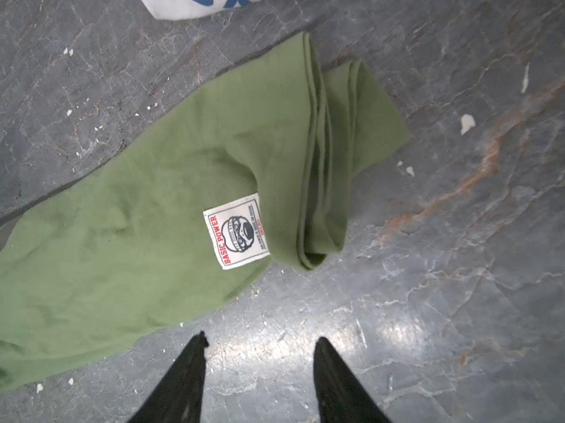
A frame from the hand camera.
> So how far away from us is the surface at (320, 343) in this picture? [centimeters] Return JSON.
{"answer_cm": 8.7}
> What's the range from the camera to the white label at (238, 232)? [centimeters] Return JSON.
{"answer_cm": 15.1}
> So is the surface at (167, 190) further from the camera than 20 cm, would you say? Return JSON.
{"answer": false}
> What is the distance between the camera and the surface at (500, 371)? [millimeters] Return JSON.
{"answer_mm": 156}
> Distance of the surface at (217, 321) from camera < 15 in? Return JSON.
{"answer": true}
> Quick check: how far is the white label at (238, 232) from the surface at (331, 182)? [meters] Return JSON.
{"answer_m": 0.064}
